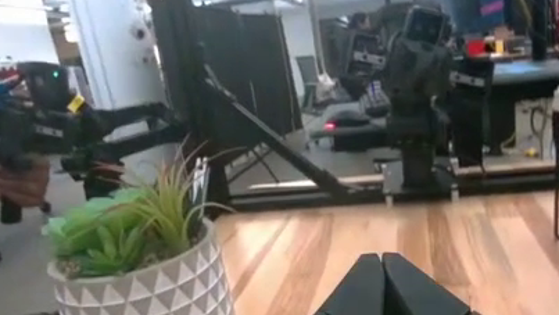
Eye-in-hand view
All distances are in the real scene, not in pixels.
The point at <60, 231> lies at a distance from the point at <455, 256> of about 41.3 centimetres.
The z-distance from the camera to the point at <143, 265> is 33.8 centimetres.
In terms of distance to the camera, between the point at <497, 310> and the point at <82, 275> the larger belongs to the point at <497, 310>.
In this photo, of the point at <60, 231> and the point at <455, 256>, the one closer to the camera is the point at <60, 231>.
Looking through the camera, the point at <214, 311> is about 36.2 centimetres away.
From the viewpoint of this photo, the point at <203, 292> is 35.1 centimetres away.
